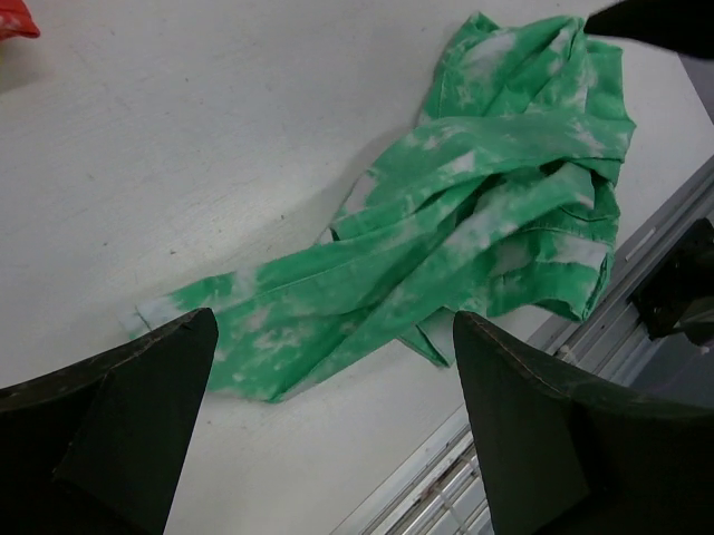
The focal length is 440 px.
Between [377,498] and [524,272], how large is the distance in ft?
0.77

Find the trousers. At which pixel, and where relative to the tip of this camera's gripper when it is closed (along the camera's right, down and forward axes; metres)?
[491, 223], offset (0.104, -0.050, 0.152)

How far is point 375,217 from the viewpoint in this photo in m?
0.34

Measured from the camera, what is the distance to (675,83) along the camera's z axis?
2.087 ft

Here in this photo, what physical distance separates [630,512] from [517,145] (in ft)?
1.13

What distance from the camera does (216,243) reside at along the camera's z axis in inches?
14.12

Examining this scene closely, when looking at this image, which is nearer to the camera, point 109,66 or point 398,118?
point 109,66

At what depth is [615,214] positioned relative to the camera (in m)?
0.40

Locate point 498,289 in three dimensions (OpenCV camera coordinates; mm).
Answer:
(129, 15, 377)

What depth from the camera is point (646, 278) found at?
21.93 inches

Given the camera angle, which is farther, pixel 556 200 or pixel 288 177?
pixel 288 177

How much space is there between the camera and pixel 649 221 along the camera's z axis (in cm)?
57.7

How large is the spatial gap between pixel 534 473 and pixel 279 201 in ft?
1.08

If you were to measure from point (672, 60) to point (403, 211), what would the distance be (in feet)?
1.96

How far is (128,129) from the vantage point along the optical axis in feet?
1.13

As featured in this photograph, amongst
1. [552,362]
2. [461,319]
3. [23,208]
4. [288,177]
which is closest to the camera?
[552,362]

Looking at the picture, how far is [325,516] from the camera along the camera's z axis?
0.36 meters

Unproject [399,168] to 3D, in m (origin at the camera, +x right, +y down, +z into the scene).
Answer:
(0.043, -0.087, 0.368)
